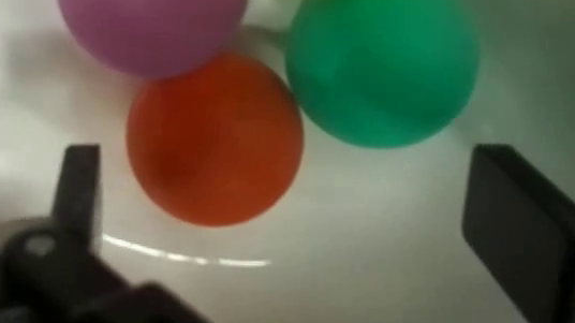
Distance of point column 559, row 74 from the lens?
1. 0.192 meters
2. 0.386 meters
1. 0.192 meters
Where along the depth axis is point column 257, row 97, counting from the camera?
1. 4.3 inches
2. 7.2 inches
2. 7.2 inches
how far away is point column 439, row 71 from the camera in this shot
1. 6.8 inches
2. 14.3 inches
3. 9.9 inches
1. 6.8 inches
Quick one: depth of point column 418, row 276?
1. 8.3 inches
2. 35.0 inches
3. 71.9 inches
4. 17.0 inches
1. 8.3 inches
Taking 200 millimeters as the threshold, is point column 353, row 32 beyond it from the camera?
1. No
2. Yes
1. No
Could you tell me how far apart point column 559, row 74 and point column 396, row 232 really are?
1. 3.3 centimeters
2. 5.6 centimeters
2. 5.6 centimeters
